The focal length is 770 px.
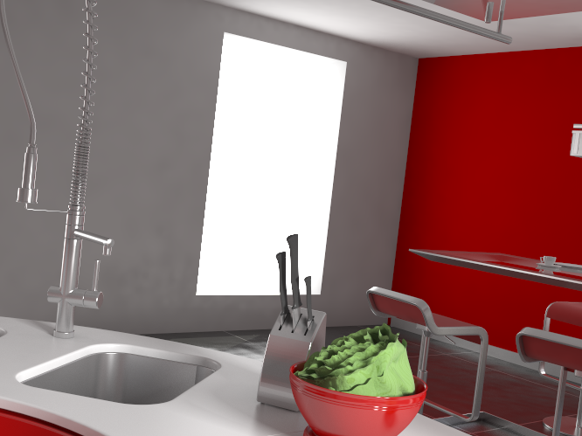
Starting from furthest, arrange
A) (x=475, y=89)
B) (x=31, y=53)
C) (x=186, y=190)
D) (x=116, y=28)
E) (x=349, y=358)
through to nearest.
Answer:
1. (x=475, y=89)
2. (x=186, y=190)
3. (x=116, y=28)
4. (x=31, y=53)
5. (x=349, y=358)

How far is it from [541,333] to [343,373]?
73.1 inches

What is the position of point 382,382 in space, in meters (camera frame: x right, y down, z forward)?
(0.14, 0.26, 1.21)

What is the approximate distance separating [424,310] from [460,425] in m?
1.47

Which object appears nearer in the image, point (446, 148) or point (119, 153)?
point (119, 153)

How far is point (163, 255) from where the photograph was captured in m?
6.00

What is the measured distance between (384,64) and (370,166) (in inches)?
37.7

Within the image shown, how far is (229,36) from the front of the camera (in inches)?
247

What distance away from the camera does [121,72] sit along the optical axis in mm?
5623

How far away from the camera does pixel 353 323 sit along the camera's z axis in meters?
7.30

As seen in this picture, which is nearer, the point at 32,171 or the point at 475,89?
the point at 32,171

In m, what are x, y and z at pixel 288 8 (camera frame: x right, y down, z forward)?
(-0.02, -1.60, 5.91)

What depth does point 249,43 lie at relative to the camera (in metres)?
6.50

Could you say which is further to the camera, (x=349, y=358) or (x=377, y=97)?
(x=377, y=97)

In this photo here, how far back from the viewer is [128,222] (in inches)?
228

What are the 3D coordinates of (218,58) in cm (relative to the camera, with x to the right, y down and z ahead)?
(-57, -125, 610)

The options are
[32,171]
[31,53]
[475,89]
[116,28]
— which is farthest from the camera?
[475,89]

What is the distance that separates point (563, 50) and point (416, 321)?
3678 millimetres

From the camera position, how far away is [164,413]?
135 centimetres

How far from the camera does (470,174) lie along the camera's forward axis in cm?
687

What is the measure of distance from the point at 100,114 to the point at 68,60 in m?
0.43

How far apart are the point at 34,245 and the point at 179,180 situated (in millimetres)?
1209

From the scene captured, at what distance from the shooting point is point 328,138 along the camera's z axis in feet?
23.1
